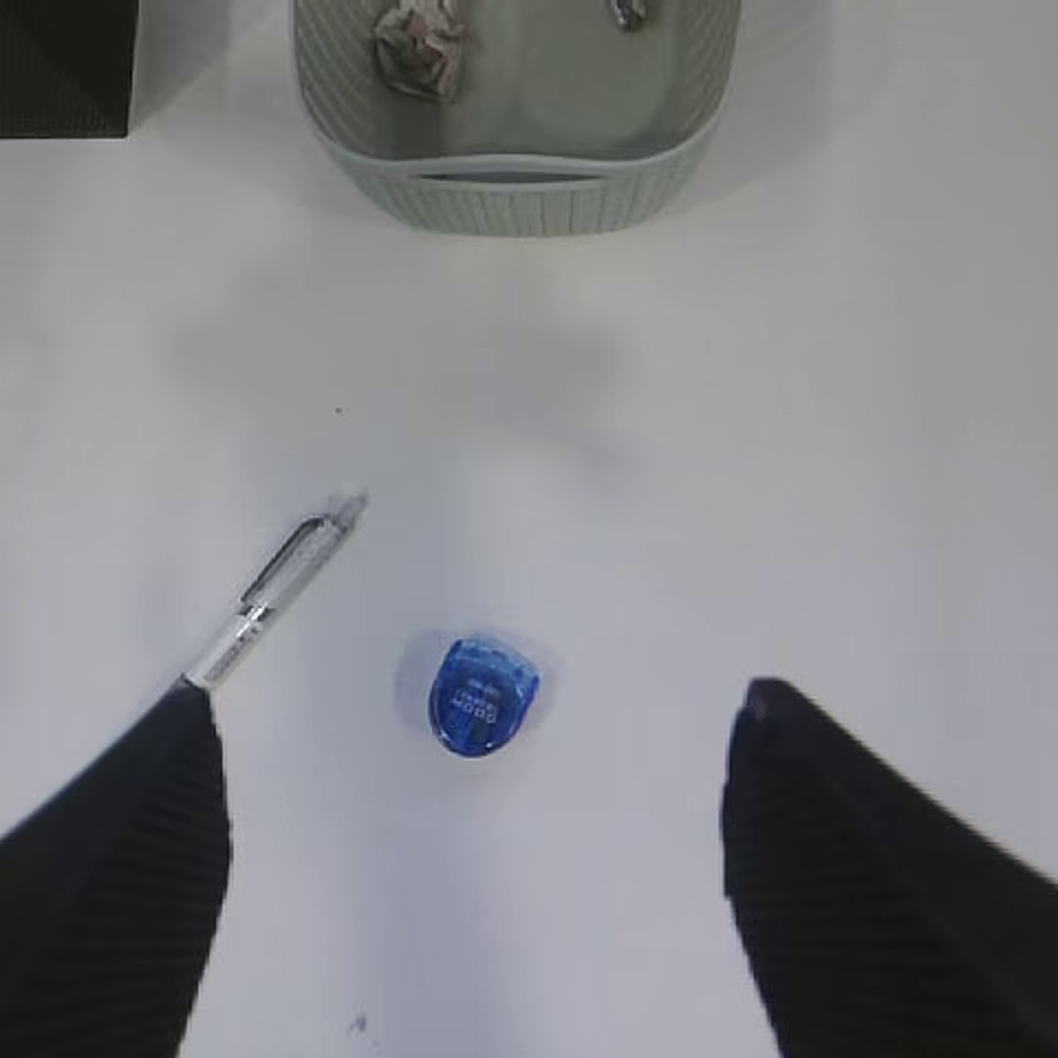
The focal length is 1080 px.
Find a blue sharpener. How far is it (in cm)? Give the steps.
Pixel: (486, 697)
Endpoints: (452, 752), (506, 643)
Apparent span = sqrt((506 - 452)**2 + (752 - 643)**2) = 122 px
Physical span ~ 4.5 cm
Depth = focal length * physical span / apparent span = 1080 * 4.5 / 122 = 39.8 cm
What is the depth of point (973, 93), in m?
0.436
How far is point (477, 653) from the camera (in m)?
0.407
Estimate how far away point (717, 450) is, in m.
0.424
